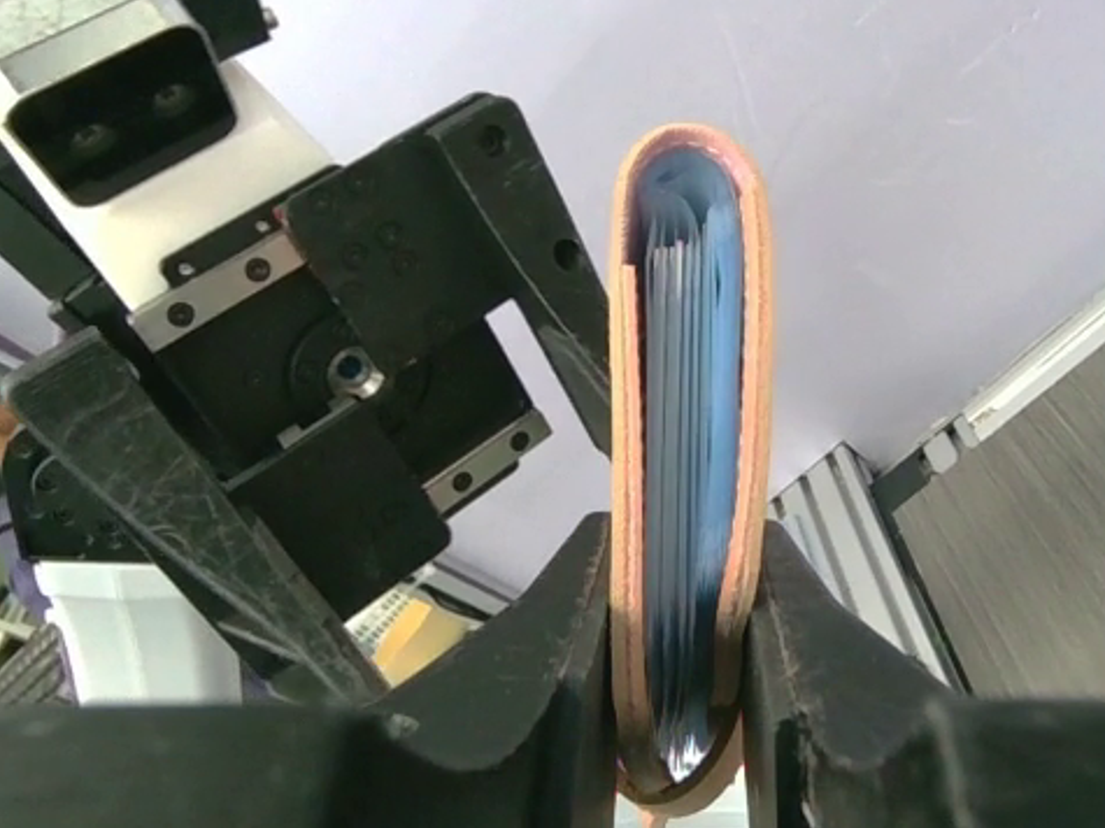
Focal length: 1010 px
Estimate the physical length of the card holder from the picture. I'd guess 89 mm.
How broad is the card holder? About 19 mm across.
